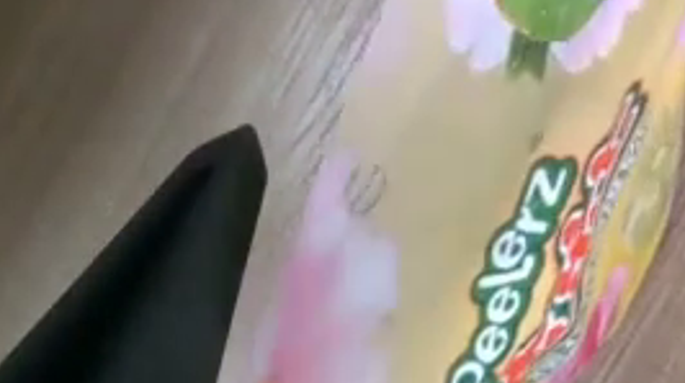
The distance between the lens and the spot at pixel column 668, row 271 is 29.9 centimetres.
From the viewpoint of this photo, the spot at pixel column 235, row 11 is 34.2 centimetres away.
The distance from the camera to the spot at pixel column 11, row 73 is 36.2 centimetres.
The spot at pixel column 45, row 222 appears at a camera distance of 35.6 centimetres.
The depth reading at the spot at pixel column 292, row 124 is 33.3 centimetres.
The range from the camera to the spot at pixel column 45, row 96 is 35.8 centimetres.
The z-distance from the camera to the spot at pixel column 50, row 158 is 35.7 centimetres.
